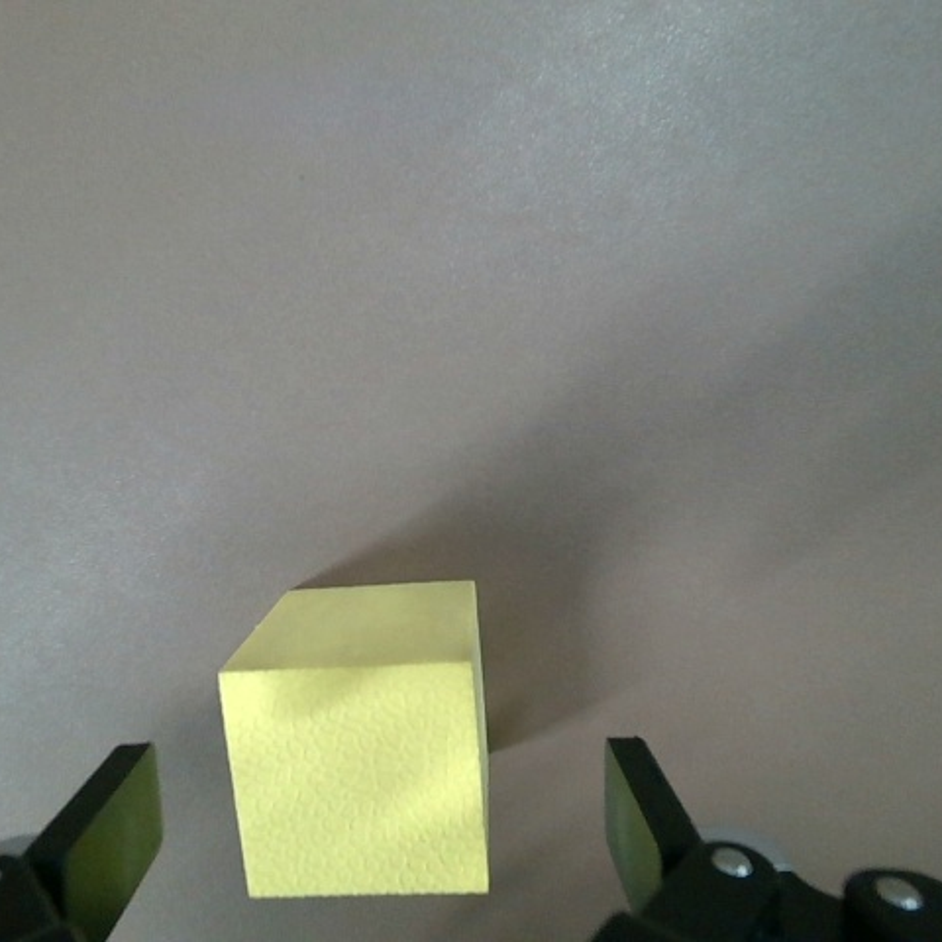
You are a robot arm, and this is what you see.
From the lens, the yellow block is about 17 cm away.
